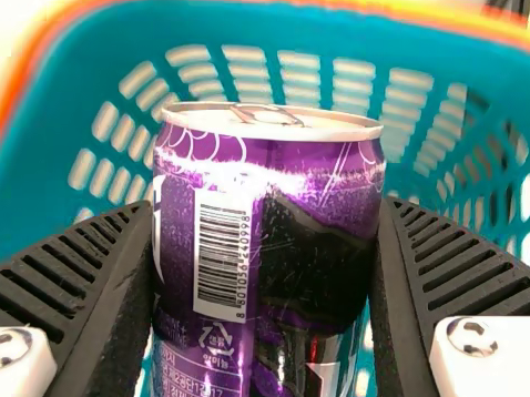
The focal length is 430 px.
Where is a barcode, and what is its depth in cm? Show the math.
Pixel: (222, 220)
Opposite edges: (221, 318), (223, 194)
Apparent size = √((223 − 221)² + (318 − 194)²) = 124 px
Real size ≈ 2.7 cm
Distance = focal length × real size / apparent size = 430 × 2.7 / 124 = 9.4 cm
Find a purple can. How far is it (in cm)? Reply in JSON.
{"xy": [268, 189], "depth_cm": 8.6}
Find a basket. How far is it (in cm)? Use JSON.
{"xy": [496, 142], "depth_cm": 24.4}
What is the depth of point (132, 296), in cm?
9.0
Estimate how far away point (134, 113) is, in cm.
26.7
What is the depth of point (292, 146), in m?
0.09
